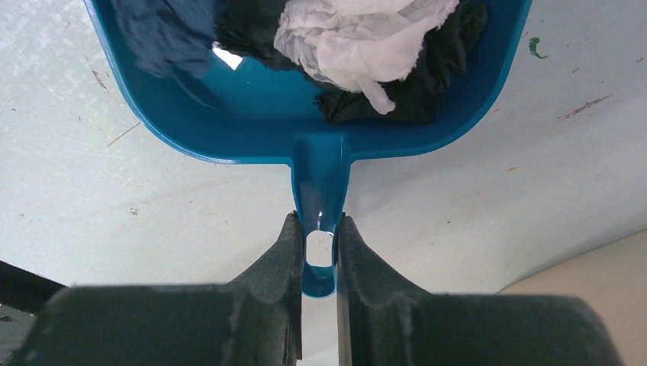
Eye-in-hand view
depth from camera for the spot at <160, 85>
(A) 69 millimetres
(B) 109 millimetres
B
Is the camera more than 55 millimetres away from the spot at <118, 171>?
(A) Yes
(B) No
A
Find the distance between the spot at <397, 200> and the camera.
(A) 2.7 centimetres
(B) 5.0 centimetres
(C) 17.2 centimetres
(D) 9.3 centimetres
C
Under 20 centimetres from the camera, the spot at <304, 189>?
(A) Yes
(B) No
A
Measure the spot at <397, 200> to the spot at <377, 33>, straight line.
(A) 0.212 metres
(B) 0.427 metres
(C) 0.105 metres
C
